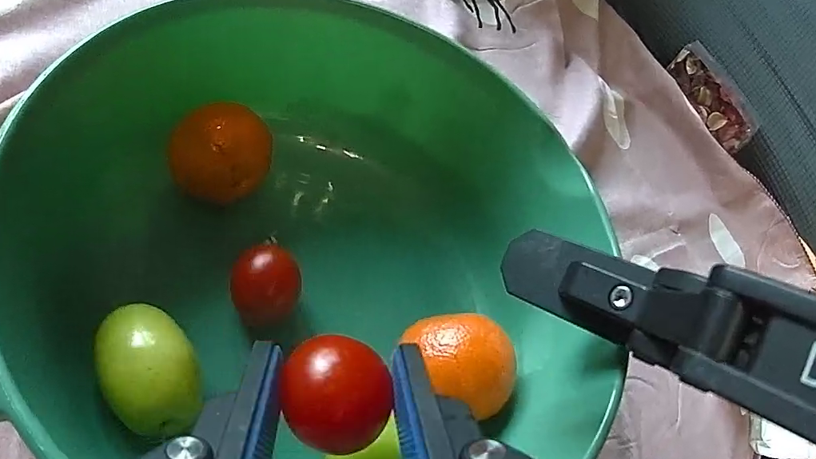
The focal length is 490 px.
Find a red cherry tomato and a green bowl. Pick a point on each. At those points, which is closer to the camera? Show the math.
Red cherry tomato: pixel (263, 277), depth ≈ 17.3 cm
Green bowl: pixel (414, 161), depth ≈ 23.3 cm
Depths: 17.3 < 23.3
Closer to the camera: red cherry tomato
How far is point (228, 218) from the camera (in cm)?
20.5
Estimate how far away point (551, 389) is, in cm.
15.8
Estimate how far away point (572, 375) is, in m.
0.152
